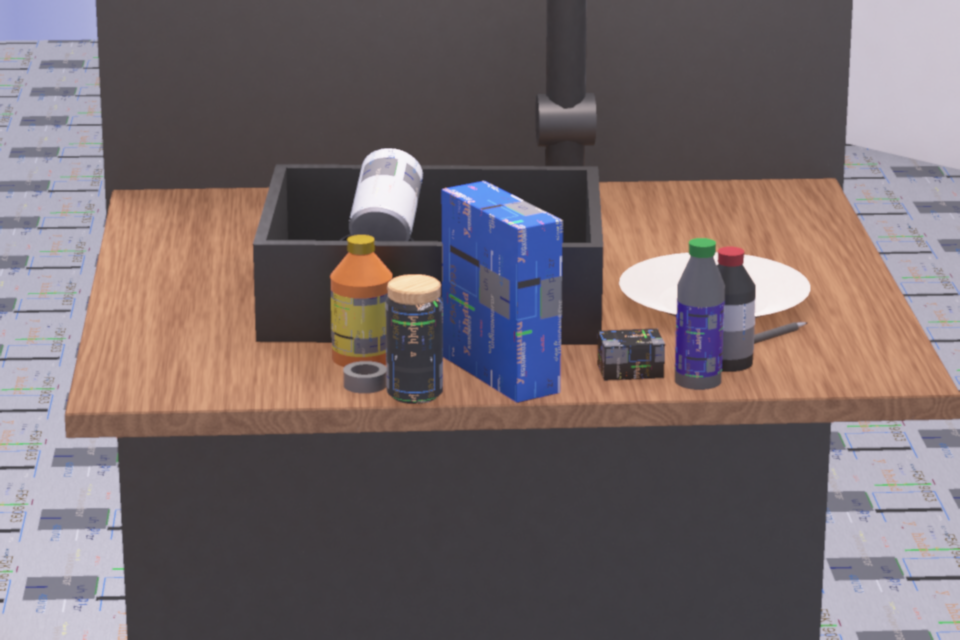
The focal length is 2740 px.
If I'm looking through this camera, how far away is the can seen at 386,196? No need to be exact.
Approx. 3.2 m
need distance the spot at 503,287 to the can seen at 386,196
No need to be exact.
Approx. 0.3 m
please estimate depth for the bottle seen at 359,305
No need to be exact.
Approx. 3.1 m
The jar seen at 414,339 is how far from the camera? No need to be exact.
Approx. 3.0 m
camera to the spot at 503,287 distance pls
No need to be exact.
Approx. 3.0 m
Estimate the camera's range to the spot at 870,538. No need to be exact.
Approx. 4.7 m
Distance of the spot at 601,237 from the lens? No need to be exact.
Approx. 3.2 m
